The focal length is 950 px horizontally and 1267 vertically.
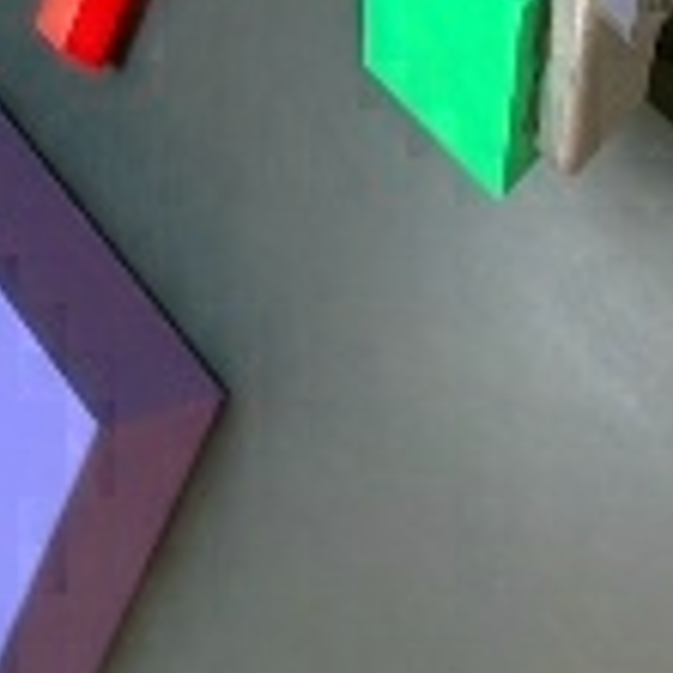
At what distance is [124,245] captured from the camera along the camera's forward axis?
0.297 metres

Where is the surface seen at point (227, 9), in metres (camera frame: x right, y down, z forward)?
(-0.031, -0.071, 0.274)

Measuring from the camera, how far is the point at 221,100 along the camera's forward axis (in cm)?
27.7

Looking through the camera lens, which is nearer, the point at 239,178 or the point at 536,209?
the point at 536,209

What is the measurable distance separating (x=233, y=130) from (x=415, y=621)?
0.114 meters

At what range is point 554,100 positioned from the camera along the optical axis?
0.436ft

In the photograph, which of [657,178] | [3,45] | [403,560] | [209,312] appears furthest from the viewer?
[3,45]

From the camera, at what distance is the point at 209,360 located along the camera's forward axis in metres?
0.283

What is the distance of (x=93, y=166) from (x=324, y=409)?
3.84 inches

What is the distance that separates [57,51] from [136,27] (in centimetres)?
3.2

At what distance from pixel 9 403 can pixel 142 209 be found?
6.6cm

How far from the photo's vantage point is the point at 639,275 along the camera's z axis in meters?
0.220

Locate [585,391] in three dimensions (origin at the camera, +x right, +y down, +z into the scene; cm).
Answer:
(6.0, 1.0, 22.8)

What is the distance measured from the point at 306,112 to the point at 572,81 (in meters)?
0.143

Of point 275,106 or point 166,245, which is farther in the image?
point 166,245

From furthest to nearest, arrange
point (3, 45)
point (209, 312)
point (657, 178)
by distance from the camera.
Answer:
point (3, 45), point (209, 312), point (657, 178)

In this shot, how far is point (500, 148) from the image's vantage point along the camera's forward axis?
143 millimetres

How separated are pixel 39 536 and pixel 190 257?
0.074m

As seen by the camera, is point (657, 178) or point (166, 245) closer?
point (657, 178)

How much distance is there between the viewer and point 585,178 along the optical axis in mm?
225

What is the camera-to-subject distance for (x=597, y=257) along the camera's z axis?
225 millimetres

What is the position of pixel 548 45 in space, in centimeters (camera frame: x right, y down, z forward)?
(3.0, -3.1, 13.0)

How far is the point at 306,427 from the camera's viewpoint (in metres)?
0.268
